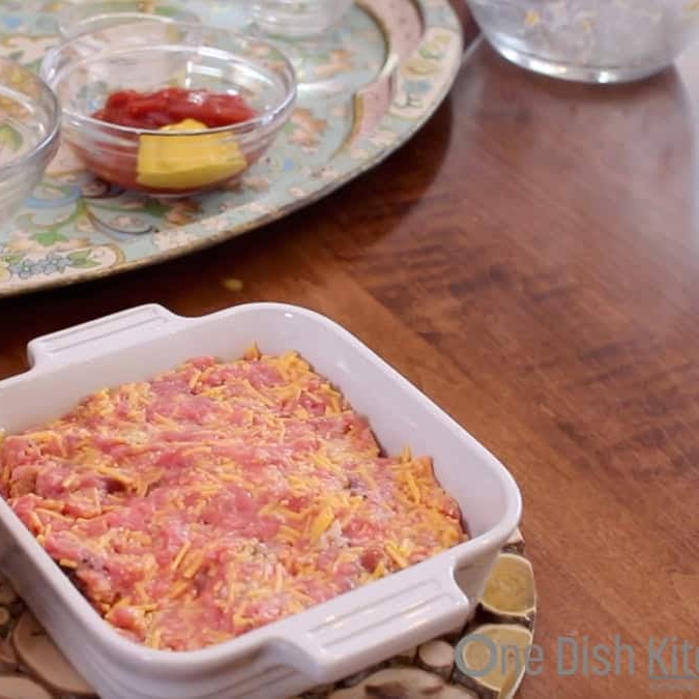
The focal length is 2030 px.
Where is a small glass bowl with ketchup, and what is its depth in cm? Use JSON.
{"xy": [169, 104], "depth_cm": 79.1}
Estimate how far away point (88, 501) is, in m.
0.592
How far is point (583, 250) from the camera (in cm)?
77.4
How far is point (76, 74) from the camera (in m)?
0.843
